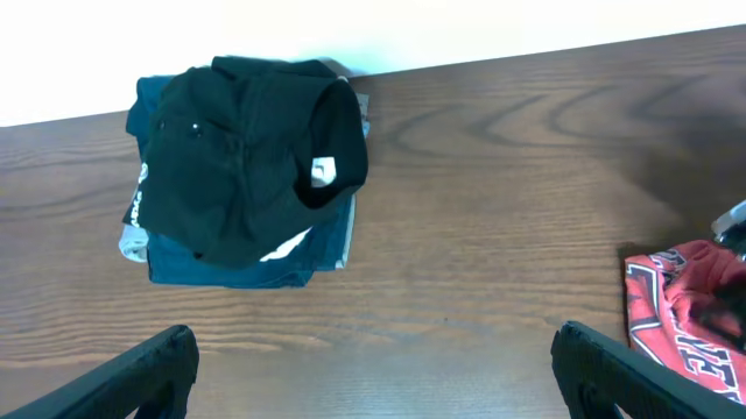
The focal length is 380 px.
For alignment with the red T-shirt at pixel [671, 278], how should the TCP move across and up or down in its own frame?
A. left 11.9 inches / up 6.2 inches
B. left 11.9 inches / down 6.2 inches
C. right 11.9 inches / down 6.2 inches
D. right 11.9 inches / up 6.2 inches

C

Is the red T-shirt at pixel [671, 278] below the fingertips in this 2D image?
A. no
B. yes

A

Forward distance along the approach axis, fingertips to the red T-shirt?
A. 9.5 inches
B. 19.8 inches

A

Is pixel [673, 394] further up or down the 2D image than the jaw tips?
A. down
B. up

A

